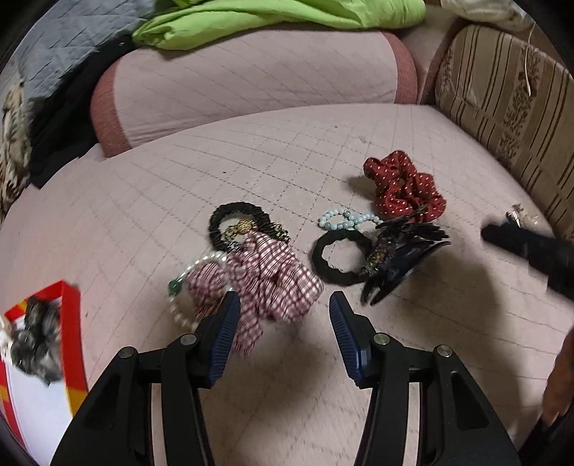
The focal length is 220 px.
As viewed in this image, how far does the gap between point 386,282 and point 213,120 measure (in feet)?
1.357

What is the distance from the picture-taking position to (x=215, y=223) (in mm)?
186

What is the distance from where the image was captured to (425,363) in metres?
0.063

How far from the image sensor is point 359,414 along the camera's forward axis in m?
0.113

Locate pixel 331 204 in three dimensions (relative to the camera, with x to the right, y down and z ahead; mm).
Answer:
(47, -36, 221)

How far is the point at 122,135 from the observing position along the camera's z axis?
32.6 cm

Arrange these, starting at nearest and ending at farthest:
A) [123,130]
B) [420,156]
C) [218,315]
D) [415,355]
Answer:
1. [415,355]
2. [218,315]
3. [420,156]
4. [123,130]

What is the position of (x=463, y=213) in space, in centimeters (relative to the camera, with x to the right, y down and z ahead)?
(22.5, -3.3, 21.0)

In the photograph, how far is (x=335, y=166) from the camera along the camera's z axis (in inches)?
10.09

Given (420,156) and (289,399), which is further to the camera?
(420,156)

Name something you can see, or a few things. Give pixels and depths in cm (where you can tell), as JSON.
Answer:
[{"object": "red dotted scrunchie", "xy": [401, 186], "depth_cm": 20.6}, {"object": "red-checked scrunchie", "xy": [265, 280], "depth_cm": 14.1}, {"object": "pale bead bracelet", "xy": [344, 218]}, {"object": "black hair tie", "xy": [337, 258]}, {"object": "red box", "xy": [70, 322]}, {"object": "pearl bracelet", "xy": [179, 317]}]

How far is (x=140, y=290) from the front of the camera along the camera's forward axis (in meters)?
0.168

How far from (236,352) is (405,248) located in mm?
150

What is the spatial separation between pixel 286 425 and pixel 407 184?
0.244 m

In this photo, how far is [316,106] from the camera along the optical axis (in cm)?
37.6

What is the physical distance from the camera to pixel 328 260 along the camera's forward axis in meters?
0.186

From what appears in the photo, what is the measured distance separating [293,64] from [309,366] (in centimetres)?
47.4

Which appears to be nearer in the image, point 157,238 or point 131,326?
point 131,326
